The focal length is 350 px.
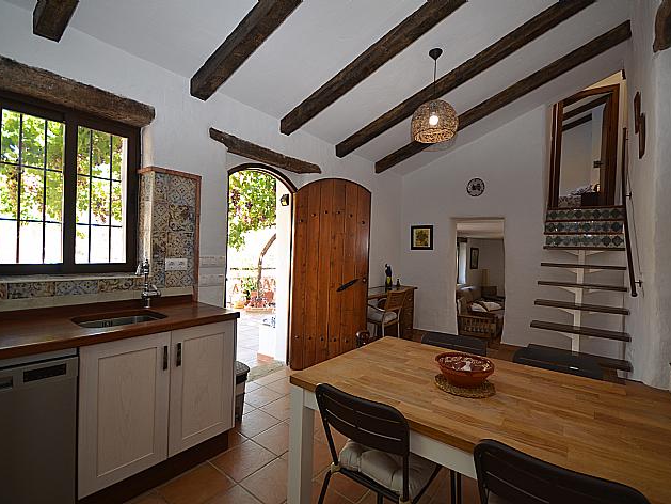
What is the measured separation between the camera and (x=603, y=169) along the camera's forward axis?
4930mm

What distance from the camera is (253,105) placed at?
10.7ft

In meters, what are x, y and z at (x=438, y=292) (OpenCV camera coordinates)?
(1.67, 0.64, 5.52)

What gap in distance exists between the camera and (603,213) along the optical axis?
4121mm

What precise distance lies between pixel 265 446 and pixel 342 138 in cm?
336

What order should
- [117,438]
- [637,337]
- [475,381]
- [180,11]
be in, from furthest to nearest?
1. [637,337]
2. [180,11]
3. [117,438]
4. [475,381]

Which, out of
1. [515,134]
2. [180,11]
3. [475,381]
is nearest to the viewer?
[475,381]

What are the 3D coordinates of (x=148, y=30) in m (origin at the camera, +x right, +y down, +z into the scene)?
(-1.22, -1.45, 2.30)

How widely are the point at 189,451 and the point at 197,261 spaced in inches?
53.6

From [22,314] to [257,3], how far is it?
92.3 inches

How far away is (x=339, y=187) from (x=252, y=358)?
238cm

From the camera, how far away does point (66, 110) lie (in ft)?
7.48

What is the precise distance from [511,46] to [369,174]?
236 centimetres

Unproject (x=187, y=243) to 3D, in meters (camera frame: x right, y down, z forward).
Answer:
(-1.17, -0.06, 2.78)

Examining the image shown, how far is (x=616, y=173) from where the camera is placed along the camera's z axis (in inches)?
187

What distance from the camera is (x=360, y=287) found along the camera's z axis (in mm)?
4204

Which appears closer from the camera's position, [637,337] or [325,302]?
[637,337]

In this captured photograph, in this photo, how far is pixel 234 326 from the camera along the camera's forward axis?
243 cm

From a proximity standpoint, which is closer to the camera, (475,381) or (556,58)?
(475,381)

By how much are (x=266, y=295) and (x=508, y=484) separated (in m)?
7.04

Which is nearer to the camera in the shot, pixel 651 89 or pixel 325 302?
pixel 651 89

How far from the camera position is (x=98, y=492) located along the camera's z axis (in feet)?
5.94

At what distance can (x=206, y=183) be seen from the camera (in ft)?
9.61
